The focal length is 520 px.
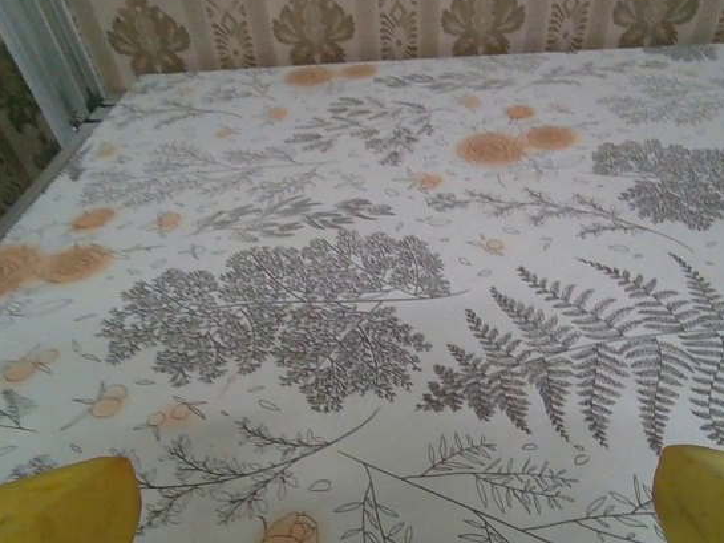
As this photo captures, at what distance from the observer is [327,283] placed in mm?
242

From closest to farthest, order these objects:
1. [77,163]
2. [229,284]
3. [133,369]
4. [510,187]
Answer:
[133,369] → [229,284] → [510,187] → [77,163]

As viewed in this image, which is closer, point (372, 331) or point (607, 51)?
point (372, 331)

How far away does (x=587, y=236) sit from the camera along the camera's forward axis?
251 mm

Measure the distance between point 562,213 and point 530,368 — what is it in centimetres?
10.6

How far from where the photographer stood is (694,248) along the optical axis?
0.239 metres

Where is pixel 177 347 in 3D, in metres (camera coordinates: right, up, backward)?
(-0.078, -0.032, -0.221)

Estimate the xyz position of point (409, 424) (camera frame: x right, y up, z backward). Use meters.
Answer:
(0.017, -0.055, -0.183)

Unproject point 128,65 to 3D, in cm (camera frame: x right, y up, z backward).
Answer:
(-20.7, 18.2, -47.0)

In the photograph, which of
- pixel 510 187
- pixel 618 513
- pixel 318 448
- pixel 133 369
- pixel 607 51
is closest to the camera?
pixel 618 513

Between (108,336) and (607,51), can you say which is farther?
(607,51)

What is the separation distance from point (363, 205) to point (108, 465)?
0.704 feet

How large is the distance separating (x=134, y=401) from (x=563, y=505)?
160 mm

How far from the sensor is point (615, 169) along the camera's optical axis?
294 millimetres

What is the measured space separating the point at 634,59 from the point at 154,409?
1.398 ft

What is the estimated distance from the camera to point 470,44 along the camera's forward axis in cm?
44.5

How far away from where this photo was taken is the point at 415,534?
0.155m

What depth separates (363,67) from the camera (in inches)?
17.07

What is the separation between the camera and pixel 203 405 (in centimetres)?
19.8

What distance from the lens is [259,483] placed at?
0.172 metres

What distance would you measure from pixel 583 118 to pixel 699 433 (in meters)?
0.235

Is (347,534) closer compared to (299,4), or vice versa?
(347,534)

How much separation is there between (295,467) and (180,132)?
0.276 meters
